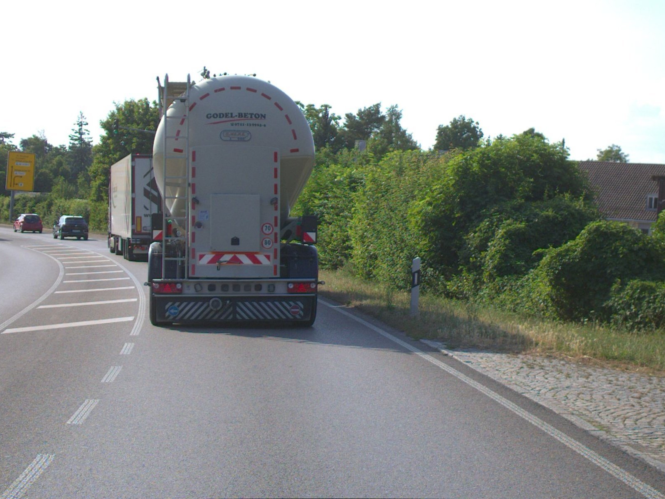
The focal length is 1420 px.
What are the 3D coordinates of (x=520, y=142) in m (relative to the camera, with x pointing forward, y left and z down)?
(31.35, -4.13, -2.35)

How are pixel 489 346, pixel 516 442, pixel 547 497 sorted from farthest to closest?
pixel 489 346, pixel 516 442, pixel 547 497

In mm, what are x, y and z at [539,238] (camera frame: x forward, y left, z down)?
(28065, -4082, -226)

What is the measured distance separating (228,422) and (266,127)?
33.8 ft

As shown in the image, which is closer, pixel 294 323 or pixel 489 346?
pixel 489 346

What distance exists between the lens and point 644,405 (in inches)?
506

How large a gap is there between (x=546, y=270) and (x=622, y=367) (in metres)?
10.9

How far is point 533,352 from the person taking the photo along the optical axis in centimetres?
1777

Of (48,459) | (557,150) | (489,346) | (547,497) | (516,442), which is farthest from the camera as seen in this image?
(557,150)

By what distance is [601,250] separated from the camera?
2322 cm

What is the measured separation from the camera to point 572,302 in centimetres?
2404

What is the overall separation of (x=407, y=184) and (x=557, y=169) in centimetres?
490

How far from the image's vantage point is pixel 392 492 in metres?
8.39

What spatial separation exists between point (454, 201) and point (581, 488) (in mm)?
21771

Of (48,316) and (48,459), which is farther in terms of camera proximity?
(48,316)

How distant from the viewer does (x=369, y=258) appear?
133 ft

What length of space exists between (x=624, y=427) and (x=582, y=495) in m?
3.31

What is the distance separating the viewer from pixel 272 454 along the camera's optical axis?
376 inches

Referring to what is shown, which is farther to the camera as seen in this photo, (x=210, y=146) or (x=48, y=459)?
(x=210, y=146)

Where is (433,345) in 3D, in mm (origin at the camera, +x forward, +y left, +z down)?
(18801, -1335, 1263)

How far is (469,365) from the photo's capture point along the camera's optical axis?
16.2 metres

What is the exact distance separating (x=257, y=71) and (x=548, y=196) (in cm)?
1097

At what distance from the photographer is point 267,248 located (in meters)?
20.6
